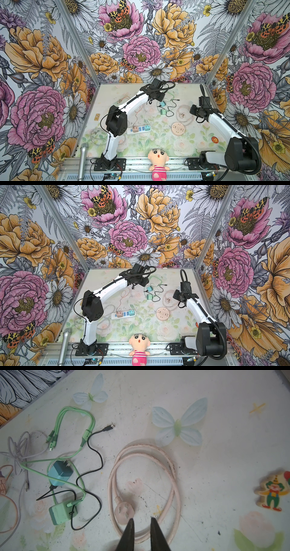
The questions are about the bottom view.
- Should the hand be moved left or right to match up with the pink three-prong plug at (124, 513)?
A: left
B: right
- A
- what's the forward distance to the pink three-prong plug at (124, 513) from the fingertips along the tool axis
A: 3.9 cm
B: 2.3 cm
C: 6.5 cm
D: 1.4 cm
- C
